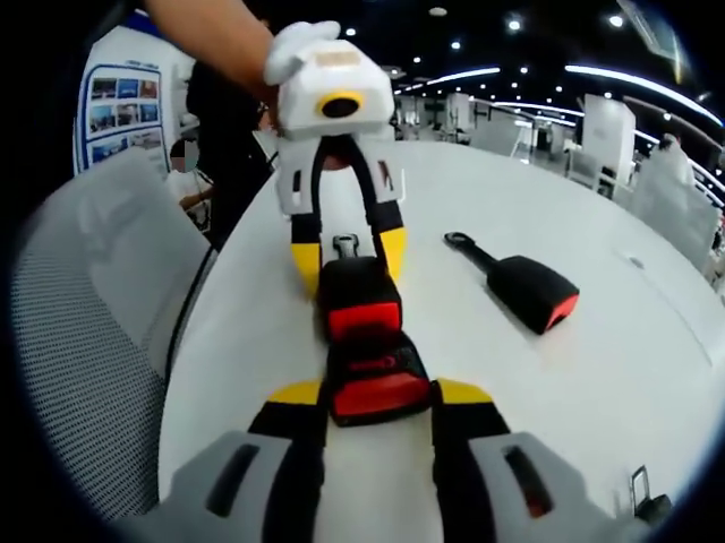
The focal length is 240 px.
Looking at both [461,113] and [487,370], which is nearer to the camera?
[487,370]

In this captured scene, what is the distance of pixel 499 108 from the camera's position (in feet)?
13.705

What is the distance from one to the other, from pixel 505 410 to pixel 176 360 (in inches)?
9.20

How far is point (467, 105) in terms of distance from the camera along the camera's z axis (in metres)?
4.427

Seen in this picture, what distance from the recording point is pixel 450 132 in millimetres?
4735

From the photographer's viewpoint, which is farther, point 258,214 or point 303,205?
point 258,214

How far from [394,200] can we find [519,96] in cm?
675.4

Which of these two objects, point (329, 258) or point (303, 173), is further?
point (329, 258)

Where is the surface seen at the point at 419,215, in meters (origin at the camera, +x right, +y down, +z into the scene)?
(0.069, -0.086, 0.324)

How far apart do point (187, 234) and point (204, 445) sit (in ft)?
0.826

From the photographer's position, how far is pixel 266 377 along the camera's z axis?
0.131 metres

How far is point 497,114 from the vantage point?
13.996 feet

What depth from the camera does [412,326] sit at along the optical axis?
164 mm

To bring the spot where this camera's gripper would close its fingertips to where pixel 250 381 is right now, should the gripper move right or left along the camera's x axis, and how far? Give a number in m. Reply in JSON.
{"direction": "left", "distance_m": 0.080}

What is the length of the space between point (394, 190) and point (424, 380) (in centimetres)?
13.7

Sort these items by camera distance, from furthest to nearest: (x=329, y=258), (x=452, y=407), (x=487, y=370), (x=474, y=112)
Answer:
(x=474, y=112) > (x=329, y=258) > (x=487, y=370) > (x=452, y=407)

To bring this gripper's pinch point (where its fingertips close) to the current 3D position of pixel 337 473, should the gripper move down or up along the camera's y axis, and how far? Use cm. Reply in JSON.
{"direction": "down", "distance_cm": 3.3}

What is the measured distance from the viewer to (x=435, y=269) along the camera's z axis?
0.715 ft

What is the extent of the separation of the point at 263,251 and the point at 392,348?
20.9 cm

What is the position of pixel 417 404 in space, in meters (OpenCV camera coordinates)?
(0.022, 0.061, 0.101)

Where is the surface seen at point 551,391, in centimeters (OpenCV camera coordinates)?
(11.5, 7.3, 10.7)

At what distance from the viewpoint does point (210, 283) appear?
0.705 ft

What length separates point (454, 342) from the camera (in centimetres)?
15.0

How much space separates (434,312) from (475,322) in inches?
1.26

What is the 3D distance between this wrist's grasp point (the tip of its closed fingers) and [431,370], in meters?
0.034

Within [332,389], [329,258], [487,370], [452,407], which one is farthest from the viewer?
[329,258]

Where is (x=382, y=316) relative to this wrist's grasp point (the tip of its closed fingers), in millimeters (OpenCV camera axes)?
(3, -38, 15)
